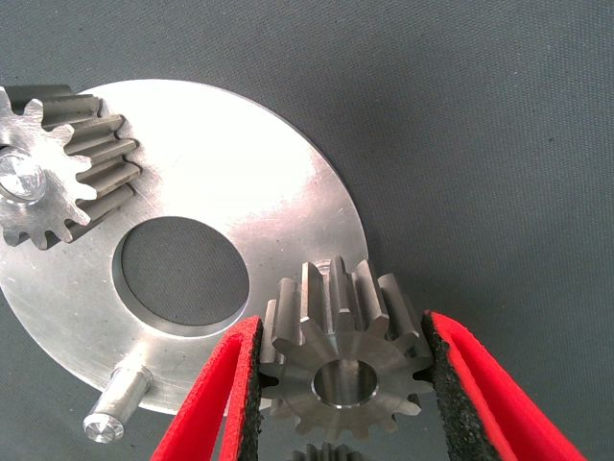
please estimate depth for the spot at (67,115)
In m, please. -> The depth is 0.092 meters.
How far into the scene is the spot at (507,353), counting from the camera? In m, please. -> It's about 0.151 meters away.
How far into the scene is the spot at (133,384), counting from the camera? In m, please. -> Roughly 0.140 meters.
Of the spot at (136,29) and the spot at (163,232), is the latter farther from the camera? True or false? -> true
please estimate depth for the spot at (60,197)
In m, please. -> 0.090 meters from the camera.
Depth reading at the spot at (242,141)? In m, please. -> Estimated at 0.113 meters.
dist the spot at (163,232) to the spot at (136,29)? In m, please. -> It comes to 0.064 meters.
